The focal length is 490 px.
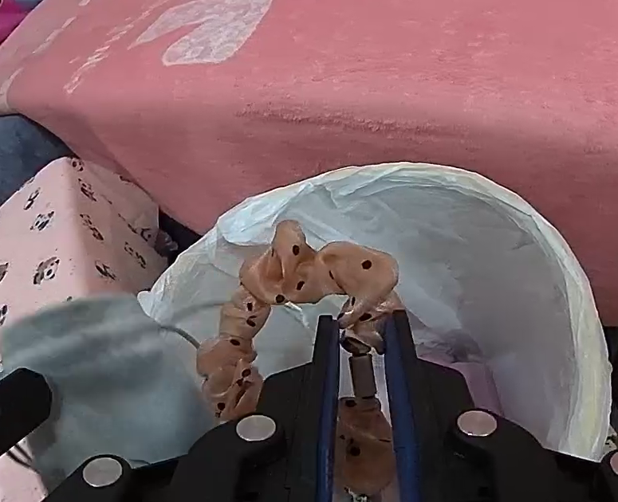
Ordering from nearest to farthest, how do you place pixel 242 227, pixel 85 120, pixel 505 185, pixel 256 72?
pixel 505 185 < pixel 242 227 < pixel 256 72 < pixel 85 120

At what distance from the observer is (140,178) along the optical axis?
1.995 feet

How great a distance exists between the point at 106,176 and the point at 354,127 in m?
0.425

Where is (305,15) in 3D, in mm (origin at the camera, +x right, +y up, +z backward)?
(-6, 194, -377)

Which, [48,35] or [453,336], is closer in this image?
[453,336]

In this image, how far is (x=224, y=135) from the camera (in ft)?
1.299

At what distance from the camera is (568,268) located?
19.0 cm

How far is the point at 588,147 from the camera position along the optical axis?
212mm

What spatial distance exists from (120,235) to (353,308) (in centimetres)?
46.4

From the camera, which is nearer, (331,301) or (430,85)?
(331,301)

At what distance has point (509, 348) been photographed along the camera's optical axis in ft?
1.100

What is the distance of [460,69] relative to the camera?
0.263 meters

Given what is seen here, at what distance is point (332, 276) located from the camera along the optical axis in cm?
12.2

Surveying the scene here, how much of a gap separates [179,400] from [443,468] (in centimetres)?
10.2

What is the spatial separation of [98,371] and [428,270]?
0.753 ft

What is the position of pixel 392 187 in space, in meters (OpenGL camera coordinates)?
(0.047, 0.036, -0.277)

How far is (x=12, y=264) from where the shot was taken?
1.445ft

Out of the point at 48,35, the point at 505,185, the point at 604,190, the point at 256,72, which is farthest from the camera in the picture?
the point at 48,35

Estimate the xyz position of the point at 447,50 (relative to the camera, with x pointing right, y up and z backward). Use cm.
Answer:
(8.3, 12.2, -27.6)

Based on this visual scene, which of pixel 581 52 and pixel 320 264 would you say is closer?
pixel 320 264

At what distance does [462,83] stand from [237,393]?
212mm

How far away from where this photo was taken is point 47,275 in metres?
0.397

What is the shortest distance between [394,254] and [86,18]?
29.56 inches
